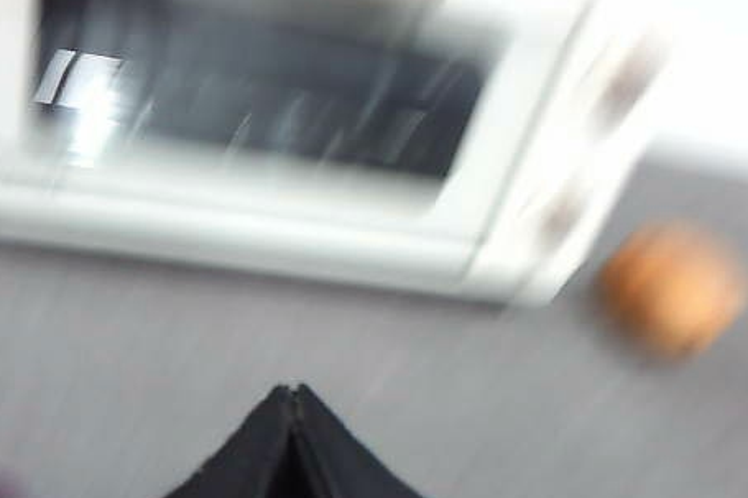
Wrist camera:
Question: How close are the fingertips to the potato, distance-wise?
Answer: 40.3 cm

